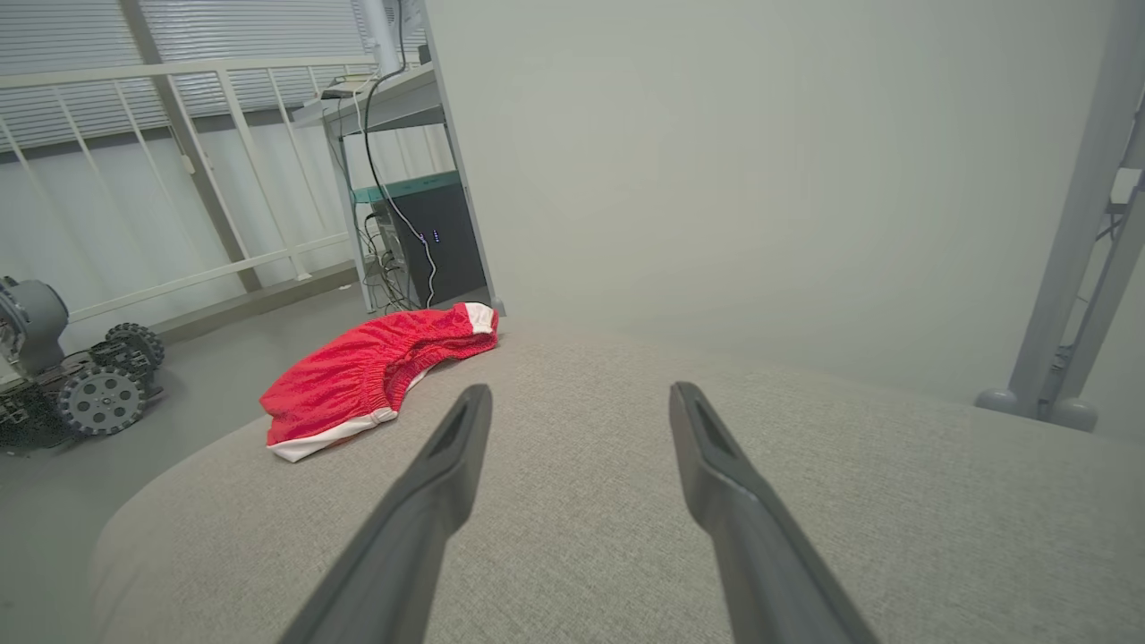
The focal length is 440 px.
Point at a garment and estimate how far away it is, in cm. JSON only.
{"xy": [377, 370], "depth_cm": 40.3}
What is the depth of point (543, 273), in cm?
95.5
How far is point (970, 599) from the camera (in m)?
0.177
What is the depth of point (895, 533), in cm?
21.1
